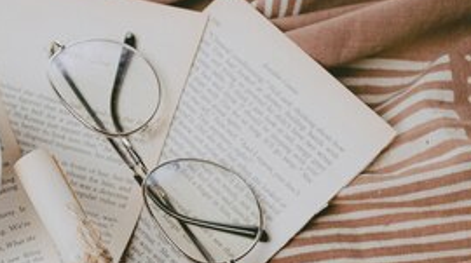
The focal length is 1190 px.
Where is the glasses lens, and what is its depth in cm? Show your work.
Pixel: (204, 209)
Opposite edges: (150, 173), (253, 244)
Size in pixels = √((253 − 150)² + (244 − 173)²) = 125 px
Actual size ≈ 5.9 cm
Depth = focal length × actual size / size in pixels = 1190 × 5.9 / 125 = 56.2 cm
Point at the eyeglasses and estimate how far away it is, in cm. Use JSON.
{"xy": [173, 183], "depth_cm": 56.0}
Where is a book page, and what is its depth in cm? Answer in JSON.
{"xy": [13, 223], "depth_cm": 55.1}
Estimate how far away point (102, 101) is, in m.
0.57
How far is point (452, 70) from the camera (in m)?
0.56
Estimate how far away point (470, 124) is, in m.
0.55
